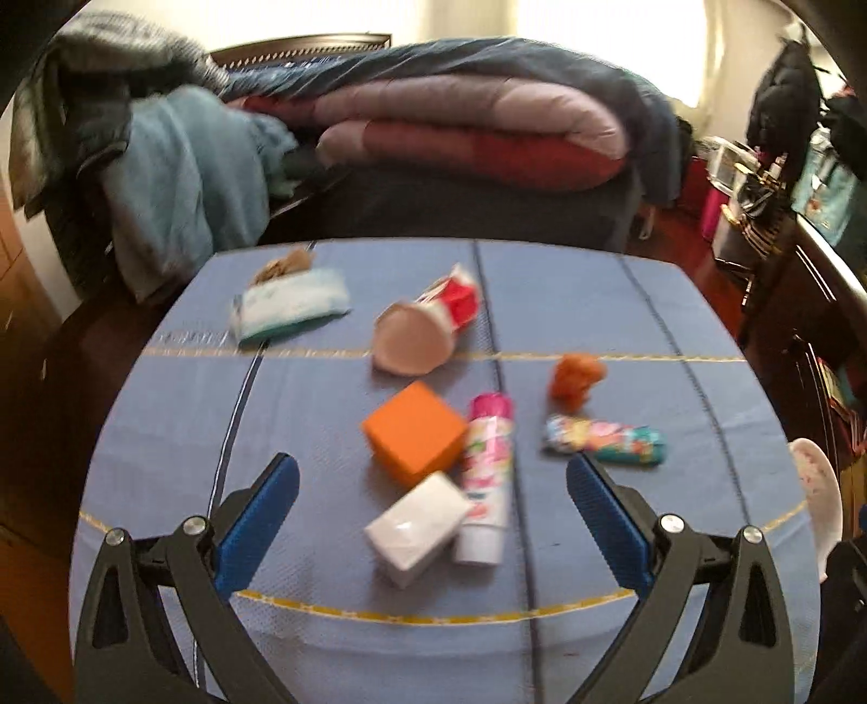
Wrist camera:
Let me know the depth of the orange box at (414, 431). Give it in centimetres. 14.5
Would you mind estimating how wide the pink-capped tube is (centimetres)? 2.2
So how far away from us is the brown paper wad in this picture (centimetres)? 24.3
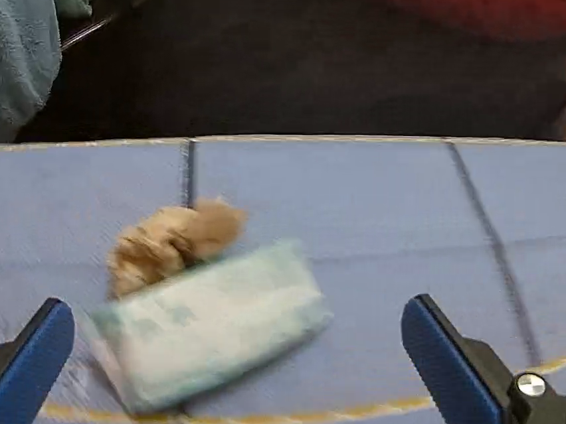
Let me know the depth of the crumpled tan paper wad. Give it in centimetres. 16.2
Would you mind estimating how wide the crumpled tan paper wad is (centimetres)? 2.9
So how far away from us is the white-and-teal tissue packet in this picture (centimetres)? 14.8
